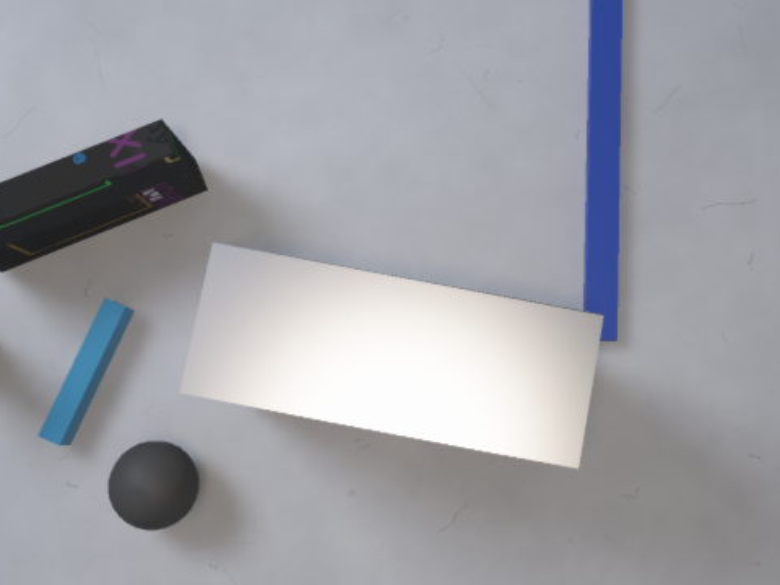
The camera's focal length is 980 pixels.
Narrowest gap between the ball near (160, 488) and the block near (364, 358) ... 3.2 cm
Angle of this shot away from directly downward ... 8°
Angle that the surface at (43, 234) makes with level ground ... 90°
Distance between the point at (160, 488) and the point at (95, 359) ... 7.3 cm
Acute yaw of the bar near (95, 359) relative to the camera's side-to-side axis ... 66°
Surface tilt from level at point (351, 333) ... 0°
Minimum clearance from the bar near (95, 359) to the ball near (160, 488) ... 2.9 cm
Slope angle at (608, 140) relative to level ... 0°
